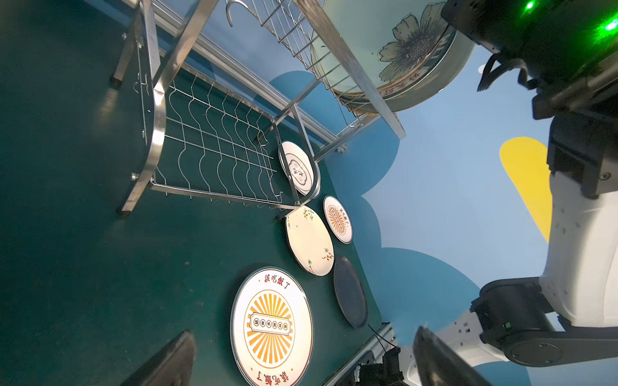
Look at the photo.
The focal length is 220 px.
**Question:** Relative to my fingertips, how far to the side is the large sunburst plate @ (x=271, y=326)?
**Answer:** Maybe 6 centimeters to the left.

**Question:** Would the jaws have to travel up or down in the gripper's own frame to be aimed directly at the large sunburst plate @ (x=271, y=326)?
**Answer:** It's down.

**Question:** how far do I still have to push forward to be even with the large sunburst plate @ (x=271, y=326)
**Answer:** About 20 centimeters along the axis.

